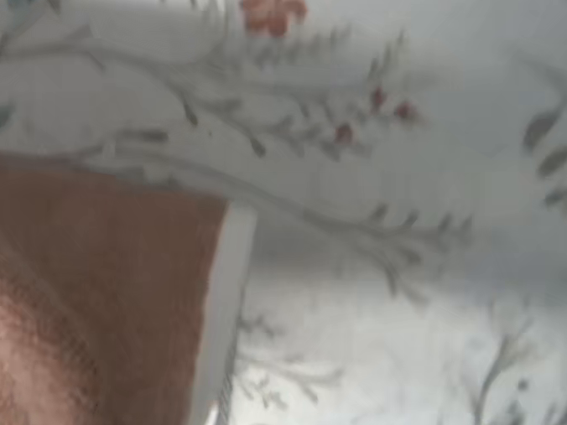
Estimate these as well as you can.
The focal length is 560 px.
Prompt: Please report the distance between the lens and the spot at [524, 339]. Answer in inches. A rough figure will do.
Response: Roughly 6 in.

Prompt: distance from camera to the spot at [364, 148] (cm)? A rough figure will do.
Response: The spot at [364, 148] sits about 15 cm away.

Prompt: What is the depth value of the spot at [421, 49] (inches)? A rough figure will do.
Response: I'd estimate 6 in.

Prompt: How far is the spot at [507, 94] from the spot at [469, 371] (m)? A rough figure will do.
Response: I'd say 0.06 m.

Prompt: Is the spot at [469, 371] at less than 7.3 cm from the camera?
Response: No.

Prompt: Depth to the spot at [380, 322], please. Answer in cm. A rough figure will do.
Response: Estimated at 15 cm.

